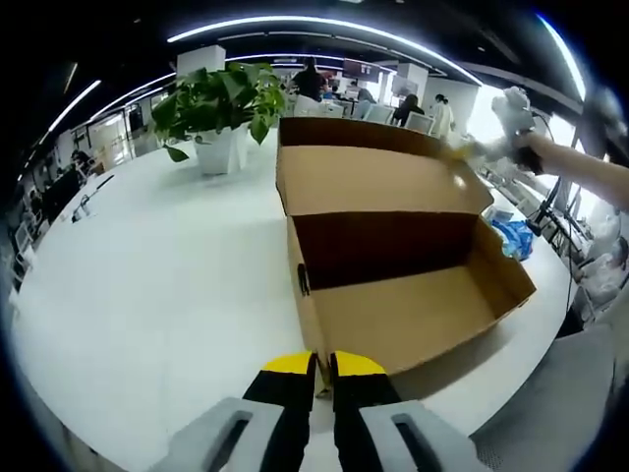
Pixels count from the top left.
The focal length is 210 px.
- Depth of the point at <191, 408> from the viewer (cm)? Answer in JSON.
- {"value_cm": 12.9}
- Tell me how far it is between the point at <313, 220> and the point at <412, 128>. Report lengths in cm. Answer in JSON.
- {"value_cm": 322.4}
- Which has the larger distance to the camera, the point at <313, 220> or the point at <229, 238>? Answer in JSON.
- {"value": "point at <229, 238>"}
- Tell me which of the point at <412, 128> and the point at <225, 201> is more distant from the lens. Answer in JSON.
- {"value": "point at <412, 128>"}
